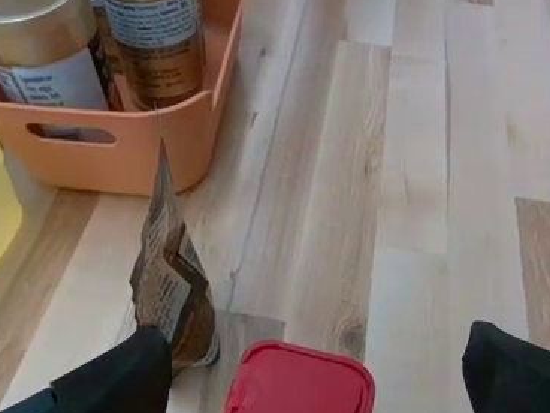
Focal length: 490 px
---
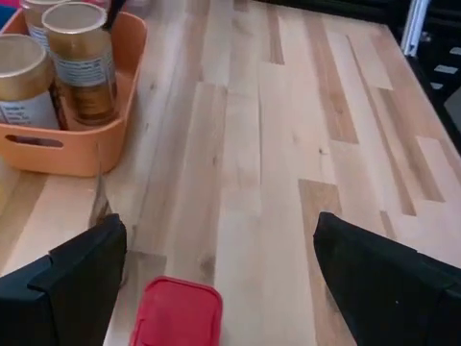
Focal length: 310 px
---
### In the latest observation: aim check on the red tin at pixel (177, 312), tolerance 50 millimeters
Nope

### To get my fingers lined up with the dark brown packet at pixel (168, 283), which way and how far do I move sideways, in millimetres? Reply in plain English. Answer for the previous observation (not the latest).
The left/right displacement of the dark brown packet at pixel (168, 283) relative to the tool tip is 55 millimeters to the left.

